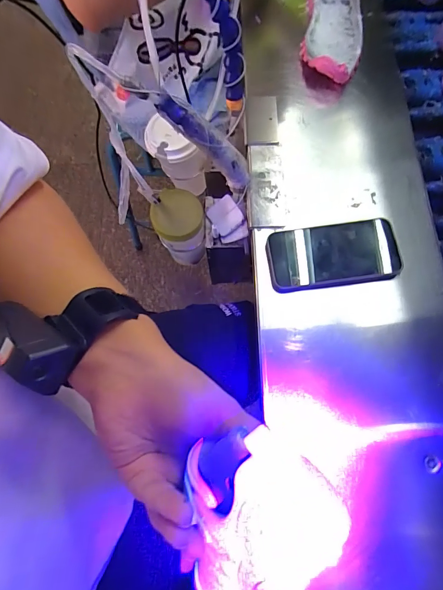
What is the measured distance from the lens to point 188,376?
0.800 feet

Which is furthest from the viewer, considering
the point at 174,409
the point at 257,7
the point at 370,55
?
the point at 257,7

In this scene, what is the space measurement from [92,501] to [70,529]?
3.0 cm

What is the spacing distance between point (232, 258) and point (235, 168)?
0.191 metres

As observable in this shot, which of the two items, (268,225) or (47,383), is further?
(268,225)

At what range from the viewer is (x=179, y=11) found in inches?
22.36

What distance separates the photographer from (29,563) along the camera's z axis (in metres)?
0.248

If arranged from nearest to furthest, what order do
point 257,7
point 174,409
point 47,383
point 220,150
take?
point 47,383
point 174,409
point 220,150
point 257,7

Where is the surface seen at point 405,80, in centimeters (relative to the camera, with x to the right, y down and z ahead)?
(31.6, -36.8, 59.1)

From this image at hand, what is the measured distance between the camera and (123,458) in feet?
0.759

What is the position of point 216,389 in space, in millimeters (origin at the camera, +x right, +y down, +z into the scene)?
(-3, 67, 249)

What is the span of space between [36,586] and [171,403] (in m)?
0.164

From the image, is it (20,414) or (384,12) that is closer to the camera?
(20,414)

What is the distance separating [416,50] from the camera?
0.626 m

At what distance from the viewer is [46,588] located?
263mm

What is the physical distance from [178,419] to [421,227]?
41.7cm

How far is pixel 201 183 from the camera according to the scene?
0.638 metres

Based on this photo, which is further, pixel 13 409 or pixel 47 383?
pixel 13 409

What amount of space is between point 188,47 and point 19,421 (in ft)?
2.250

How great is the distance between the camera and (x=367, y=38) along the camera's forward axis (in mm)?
611

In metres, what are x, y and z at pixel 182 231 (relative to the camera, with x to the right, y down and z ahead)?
(-0.054, -0.090, 0.511)

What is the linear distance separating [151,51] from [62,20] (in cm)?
32.7

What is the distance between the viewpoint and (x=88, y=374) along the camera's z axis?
237 mm
